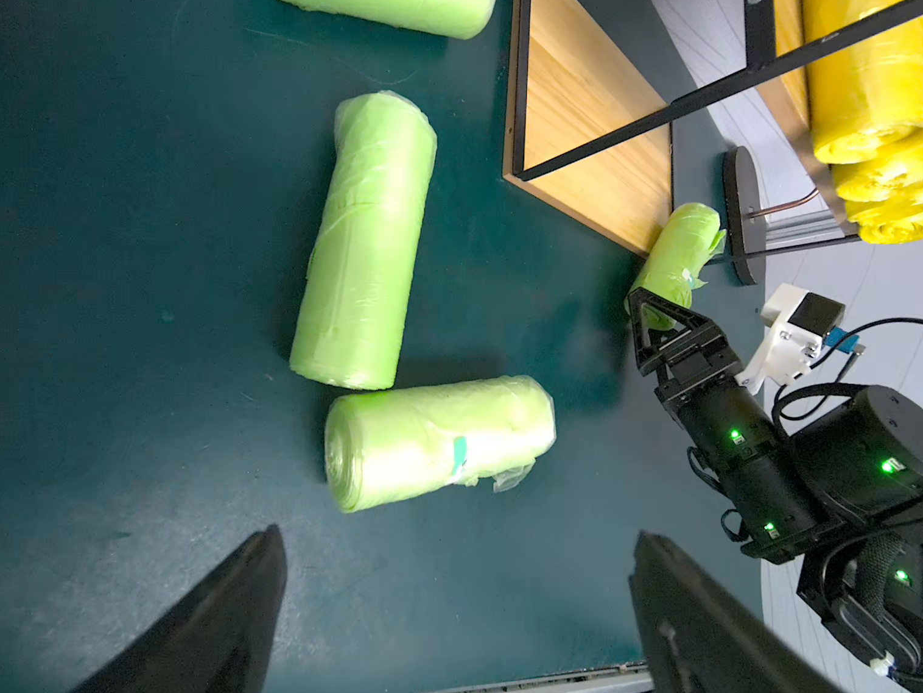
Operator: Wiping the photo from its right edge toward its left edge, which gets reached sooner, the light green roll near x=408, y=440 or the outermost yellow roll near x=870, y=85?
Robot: the outermost yellow roll
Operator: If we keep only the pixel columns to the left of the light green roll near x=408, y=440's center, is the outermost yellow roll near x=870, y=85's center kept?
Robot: no
